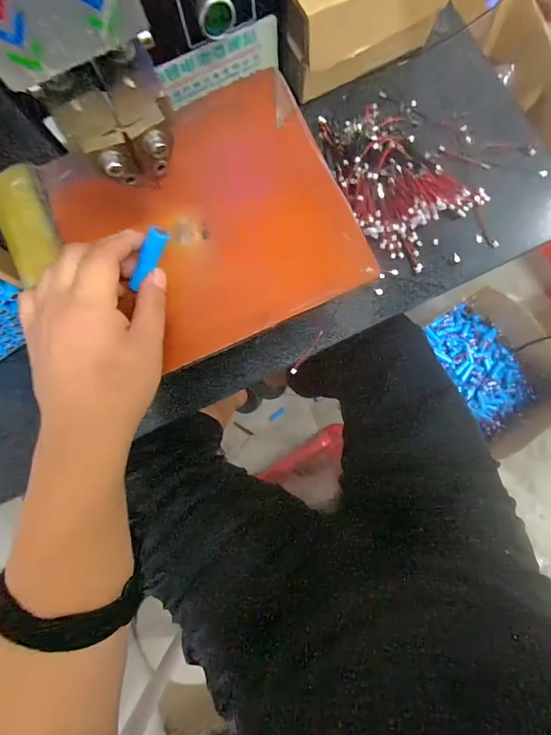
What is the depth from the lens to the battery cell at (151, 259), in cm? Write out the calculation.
Opposite edges: (161, 228), (133, 292)
True span across the view ≈ 4.9 cm
Apparent span = √((161 - 133)² + (292 - 228)²) = 70 px
Focal length ≈ 350 px
Depth = focal length · true span / apparent span = 350 · 4.9 / 70 = 24.5 cm
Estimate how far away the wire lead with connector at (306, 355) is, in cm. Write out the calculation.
Opposite edges: (323, 332), (290, 373)
True span across the view ≈ 5.7 cm
Apparent span = √((323 - 290)² + (373 - 332)²) = 53 px
Depth = focal length · true span / apparent span = 350 · 5.7 / 53 = 37.6 cm
